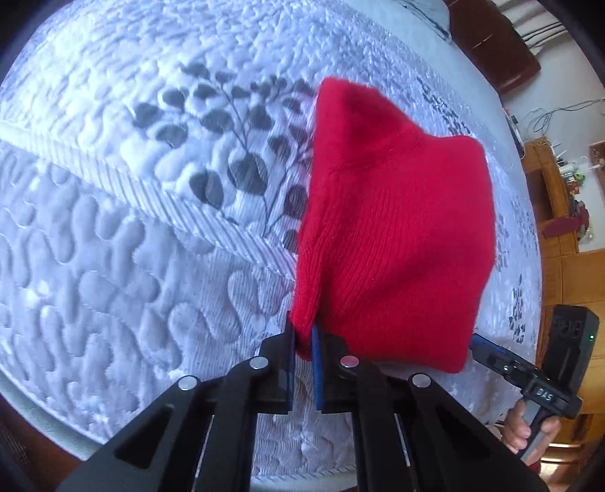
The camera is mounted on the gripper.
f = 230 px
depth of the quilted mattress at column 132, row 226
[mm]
97

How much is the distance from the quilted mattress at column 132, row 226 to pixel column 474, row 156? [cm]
29.9

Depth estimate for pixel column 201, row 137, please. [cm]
12.1

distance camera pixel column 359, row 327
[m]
0.129

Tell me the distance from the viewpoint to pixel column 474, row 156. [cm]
18.0

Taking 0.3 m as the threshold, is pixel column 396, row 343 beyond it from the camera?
No.

